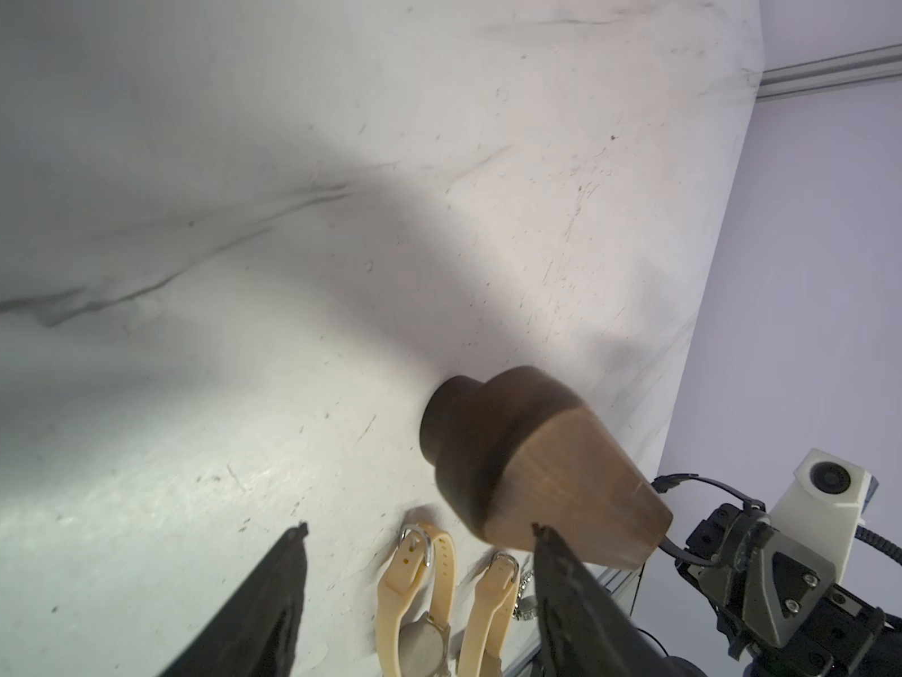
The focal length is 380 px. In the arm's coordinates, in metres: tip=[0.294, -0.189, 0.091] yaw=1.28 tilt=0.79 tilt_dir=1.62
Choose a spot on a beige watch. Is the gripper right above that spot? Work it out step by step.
Beige watch: pixel (413, 647)
Spot straight below the gripper: (294, 441)
Gap right in the image: about 0.055 m
Gap up in the image: about -0.135 m
Image right, in the arm's axes = (cos(yaw), sin(yaw)) = (cos(1.28), sin(1.28)) = (0.287, 0.958)
Image up, in the arm's axes = (-sin(yaw), cos(yaw)) = (-0.958, 0.287)
Move = gap right * image right + gap up * image up = 0.055 * (0.287, 0.958) + (-0.135) * (-0.958, 0.287) = (0.145, 0.014) m
Target = tip + move = (0.294, -0.189) + (0.145, 0.014) = (0.439, -0.175) m
Length of the move = sqrt(0.145^2 + 0.014^2) = 0.146 m
Lined up (within 0.02 m)? 0.146 >= 0.02, so no
